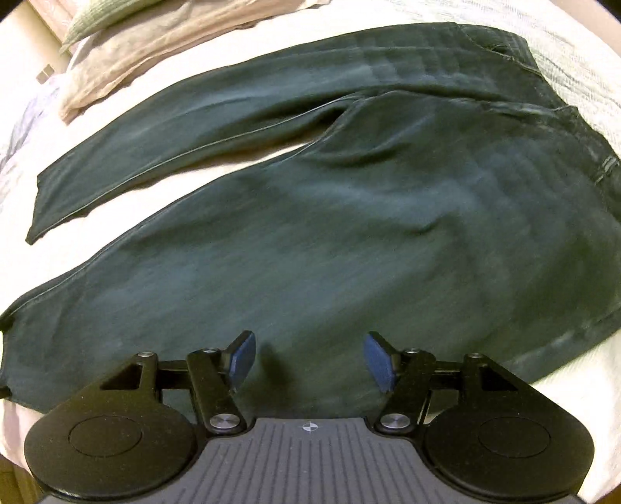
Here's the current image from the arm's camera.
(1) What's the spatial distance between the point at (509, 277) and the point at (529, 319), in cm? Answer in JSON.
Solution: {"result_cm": 3.1}
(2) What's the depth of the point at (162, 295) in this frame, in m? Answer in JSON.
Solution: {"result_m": 0.222}
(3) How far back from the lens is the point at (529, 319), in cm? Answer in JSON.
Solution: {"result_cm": 14.0}
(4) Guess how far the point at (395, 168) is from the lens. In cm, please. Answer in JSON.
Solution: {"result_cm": 18.8}
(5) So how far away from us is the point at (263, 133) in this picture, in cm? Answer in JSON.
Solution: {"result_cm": 25.0}
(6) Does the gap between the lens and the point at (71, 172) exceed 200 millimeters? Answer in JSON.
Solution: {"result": true}
